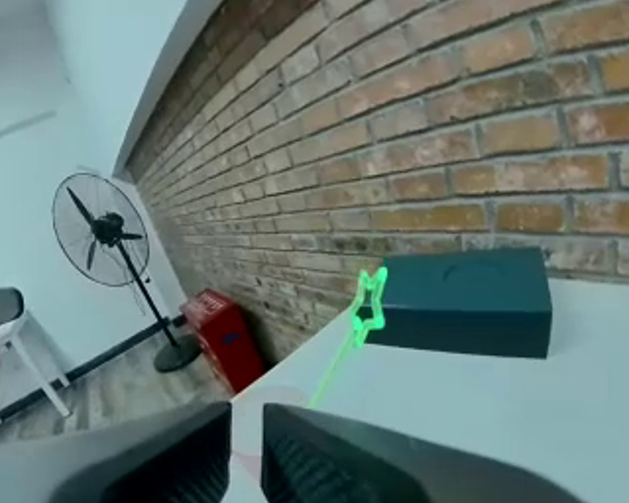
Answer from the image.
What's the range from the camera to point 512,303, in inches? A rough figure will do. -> 12 in
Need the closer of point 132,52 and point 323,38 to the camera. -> point 323,38
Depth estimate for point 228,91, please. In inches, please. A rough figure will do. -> 30 in
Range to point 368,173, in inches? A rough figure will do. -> 23 in
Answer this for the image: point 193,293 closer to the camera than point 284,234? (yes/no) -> no
